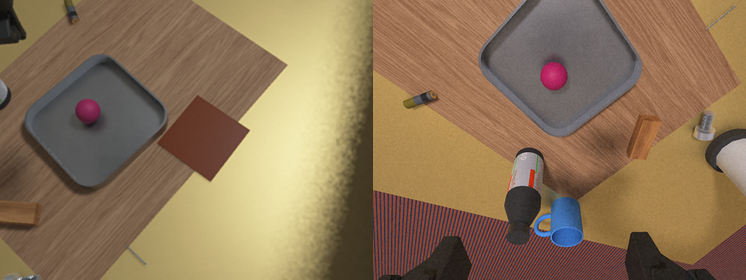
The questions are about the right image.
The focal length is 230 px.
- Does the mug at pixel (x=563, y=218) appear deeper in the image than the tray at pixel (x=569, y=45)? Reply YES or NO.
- YES
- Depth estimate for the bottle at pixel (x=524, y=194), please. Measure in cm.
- roughly 32.4 centimeters
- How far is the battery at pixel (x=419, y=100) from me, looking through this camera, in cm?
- roughly 35.2 centimeters
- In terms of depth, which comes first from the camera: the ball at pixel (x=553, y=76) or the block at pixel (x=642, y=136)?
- the ball
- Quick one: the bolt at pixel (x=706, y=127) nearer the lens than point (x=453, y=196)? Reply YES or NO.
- YES
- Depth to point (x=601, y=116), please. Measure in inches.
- roughly 15.4 inches
